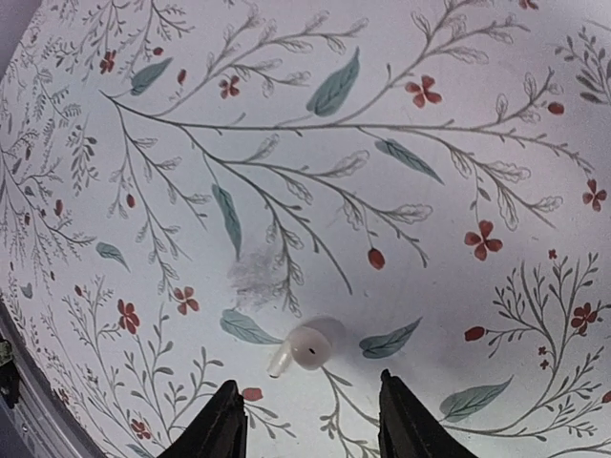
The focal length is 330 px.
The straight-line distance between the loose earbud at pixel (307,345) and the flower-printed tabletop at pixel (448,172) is 3 inches.
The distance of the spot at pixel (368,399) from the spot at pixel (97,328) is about 6 inches.
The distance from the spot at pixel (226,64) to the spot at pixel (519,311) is 7 inches.
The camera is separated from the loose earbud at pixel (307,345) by 5 inches.
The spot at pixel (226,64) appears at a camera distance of 6 inches.
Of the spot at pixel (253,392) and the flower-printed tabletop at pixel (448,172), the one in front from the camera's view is the flower-printed tabletop at pixel (448,172).
